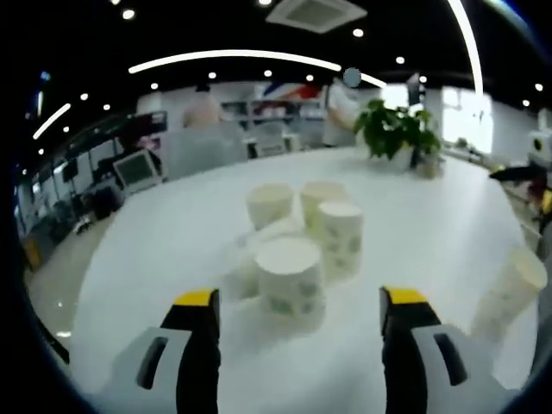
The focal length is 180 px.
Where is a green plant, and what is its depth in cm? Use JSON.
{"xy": [390, 129], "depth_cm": 56.3}
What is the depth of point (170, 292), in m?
0.186
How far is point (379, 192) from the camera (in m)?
0.460
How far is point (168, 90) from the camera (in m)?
3.087
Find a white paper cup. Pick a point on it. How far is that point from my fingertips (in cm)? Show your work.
Where the fingertips would meet: pixel (290, 283), depth ≈ 12.4 cm
White paper cup: pixel (271, 200), depth ≈ 23.3 cm
Forward = object depth - fingertip depth = 23.3 - 12.4 = 10.9 cm
Right of the fingertips ≈ -2.7 cm
Down from the fingertips ≈ -6.5 cm
Total distance = sqrt(forward^2 + right^2 + down^2) = sqrt(10.9^2 + (-2.7)^2 + (-6.5)^2) = 13.0 cm
